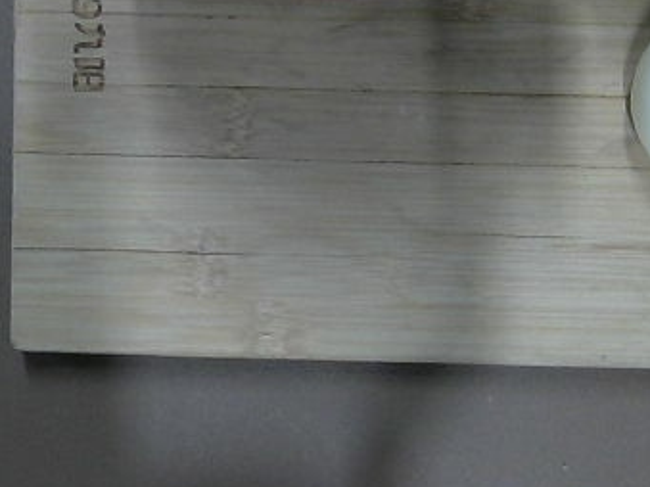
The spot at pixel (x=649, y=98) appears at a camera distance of 274 millimeters.
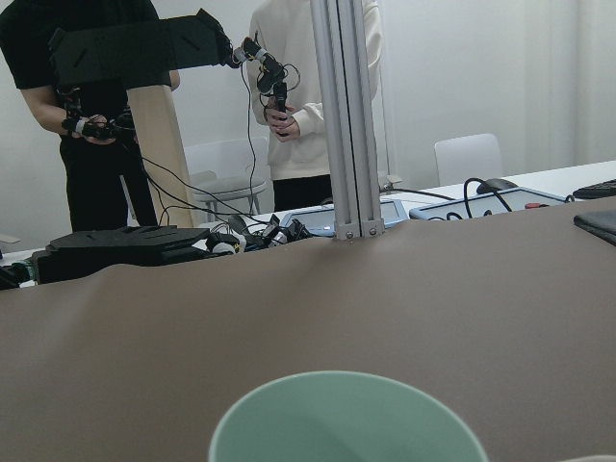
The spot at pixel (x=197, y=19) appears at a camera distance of 1097 millimeters.
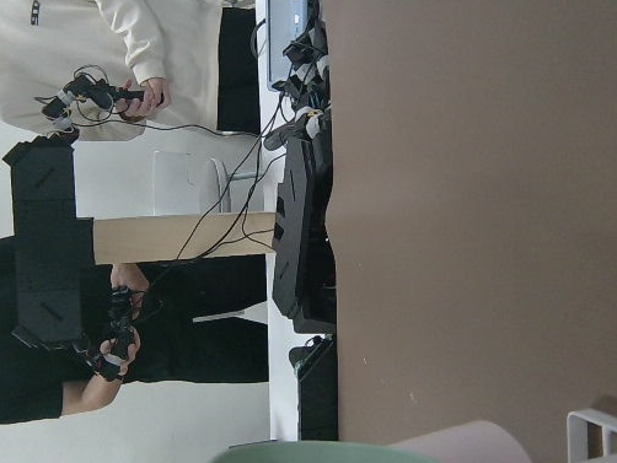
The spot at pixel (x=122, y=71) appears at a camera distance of 1455 millimeters.
